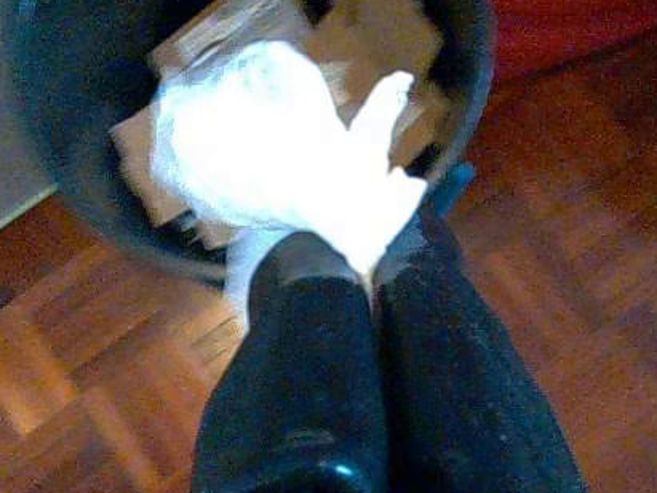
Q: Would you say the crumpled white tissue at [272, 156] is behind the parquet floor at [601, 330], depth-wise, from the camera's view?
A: No
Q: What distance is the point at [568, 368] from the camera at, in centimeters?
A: 64.7 centimeters
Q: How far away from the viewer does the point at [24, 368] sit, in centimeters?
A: 65.0 centimeters
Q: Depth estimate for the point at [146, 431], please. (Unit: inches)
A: 25.2 inches
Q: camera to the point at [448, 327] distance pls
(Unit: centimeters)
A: 6.2 centimeters
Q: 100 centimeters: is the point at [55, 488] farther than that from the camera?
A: No
